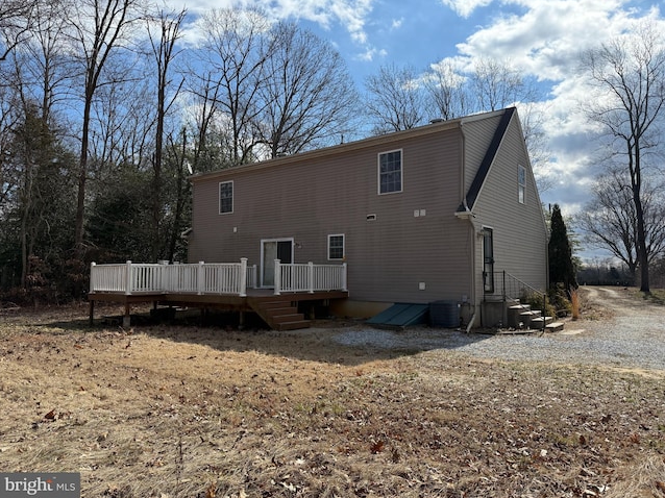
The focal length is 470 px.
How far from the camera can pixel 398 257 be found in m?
13.6

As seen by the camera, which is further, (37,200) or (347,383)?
(37,200)

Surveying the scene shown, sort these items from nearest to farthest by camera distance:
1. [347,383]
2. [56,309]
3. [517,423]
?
[517,423] → [347,383] → [56,309]

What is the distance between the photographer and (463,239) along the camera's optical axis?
492 inches

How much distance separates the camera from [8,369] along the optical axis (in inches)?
249

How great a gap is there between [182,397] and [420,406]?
2692mm

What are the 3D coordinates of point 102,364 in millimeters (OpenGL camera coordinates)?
(-3475, -1741, -7090)

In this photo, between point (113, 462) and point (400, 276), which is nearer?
point (113, 462)

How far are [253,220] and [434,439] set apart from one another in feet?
44.8

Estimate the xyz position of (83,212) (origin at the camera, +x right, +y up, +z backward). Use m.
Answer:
(-10.40, 1.55, -19.61)

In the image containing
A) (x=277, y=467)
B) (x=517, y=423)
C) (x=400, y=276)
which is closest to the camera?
(x=277, y=467)

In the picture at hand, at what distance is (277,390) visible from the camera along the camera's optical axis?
5.73m

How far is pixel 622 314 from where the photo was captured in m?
16.6

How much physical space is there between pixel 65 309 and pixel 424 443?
54.8 ft

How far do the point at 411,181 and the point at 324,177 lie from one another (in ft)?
10.3

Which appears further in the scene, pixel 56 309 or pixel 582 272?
pixel 582 272

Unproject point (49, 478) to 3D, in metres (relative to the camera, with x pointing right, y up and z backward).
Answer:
(-1.97, -1.60, -3.27)

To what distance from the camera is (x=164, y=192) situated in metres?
22.2

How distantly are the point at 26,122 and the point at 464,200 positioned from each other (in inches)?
637

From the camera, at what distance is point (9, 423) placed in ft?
14.3

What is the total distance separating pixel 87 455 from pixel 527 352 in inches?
299

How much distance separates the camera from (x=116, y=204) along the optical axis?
21047 mm

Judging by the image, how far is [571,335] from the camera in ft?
36.3
